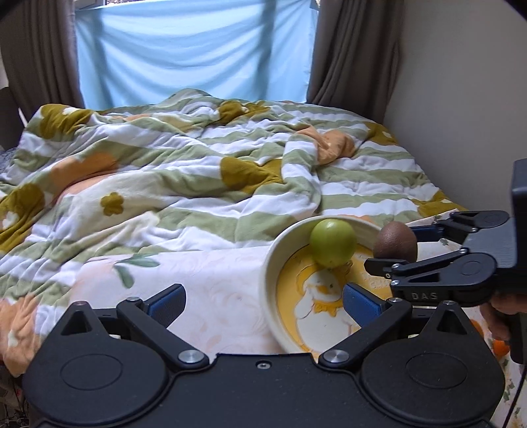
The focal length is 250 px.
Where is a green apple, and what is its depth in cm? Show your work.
Location: (333, 238)
Edge pixels: (333, 218), (333, 267)
Apparent span = 267 − 218 = 49 px
Physical span ≈ 5.3 cm
Depth = focal length × physical span ÷ apparent span = 250 × 5.3 ÷ 49 = 27.0 cm
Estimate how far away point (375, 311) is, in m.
0.100
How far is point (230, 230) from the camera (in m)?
0.540
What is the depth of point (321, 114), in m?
1.034
